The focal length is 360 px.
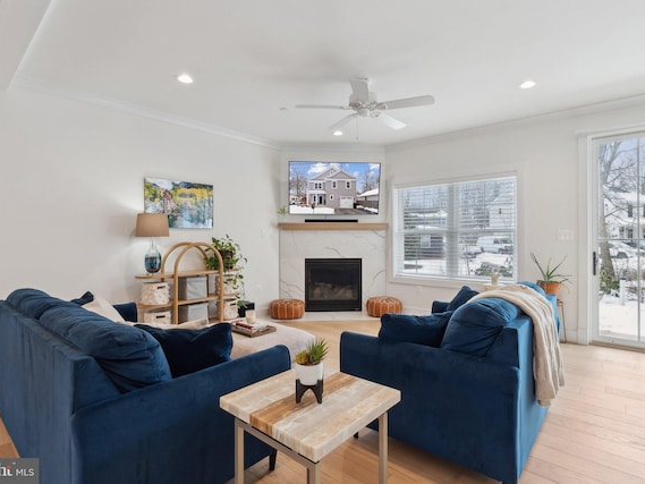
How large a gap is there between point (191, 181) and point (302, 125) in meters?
1.58

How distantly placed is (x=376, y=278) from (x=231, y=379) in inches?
166

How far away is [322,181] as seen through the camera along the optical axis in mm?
5410

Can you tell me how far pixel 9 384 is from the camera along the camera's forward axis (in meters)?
1.97

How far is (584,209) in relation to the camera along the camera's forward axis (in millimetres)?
4011

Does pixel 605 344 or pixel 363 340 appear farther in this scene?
pixel 605 344

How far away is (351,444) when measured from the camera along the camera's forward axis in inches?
83.0

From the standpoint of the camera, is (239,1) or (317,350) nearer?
(317,350)

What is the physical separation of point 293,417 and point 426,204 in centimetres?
456

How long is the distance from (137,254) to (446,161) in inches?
164

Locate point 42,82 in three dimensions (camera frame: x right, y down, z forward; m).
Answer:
(-2.55, -1.46, 3.26)

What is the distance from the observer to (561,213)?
13.7 feet

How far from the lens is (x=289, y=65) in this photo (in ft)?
9.81

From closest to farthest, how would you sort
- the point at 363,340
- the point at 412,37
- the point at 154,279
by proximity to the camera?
the point at 363,340 < the point at 412,37 < the point at 154,279

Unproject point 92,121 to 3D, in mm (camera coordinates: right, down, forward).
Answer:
(-2336, -1219, 3627)

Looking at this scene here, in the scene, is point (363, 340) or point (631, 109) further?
point (631, 109)

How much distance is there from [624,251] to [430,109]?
2647 millimetres

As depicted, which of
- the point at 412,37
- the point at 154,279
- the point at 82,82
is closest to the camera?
the point at 412,37

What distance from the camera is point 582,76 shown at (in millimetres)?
3221

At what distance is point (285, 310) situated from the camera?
5.20 metres

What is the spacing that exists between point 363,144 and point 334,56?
2739mm

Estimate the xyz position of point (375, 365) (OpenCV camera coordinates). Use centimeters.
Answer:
(31, 72, 207)

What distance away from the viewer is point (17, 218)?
319 cm
